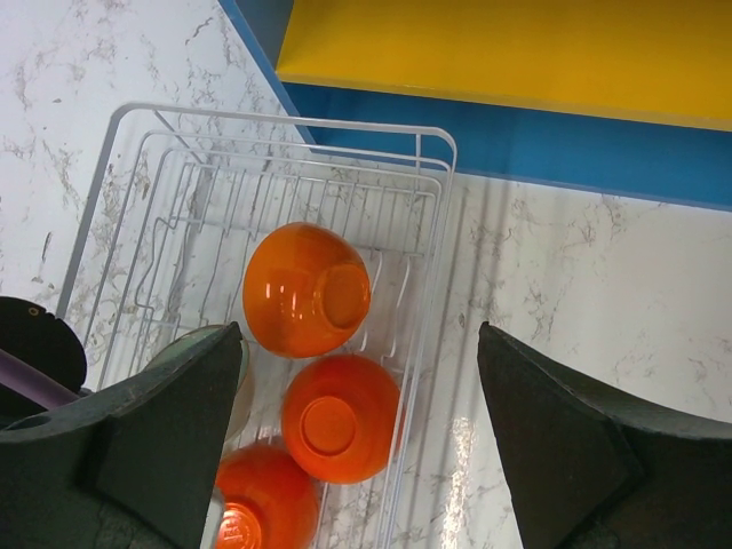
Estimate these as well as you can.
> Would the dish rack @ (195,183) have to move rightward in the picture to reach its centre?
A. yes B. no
A
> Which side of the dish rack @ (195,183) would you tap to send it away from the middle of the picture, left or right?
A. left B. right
B
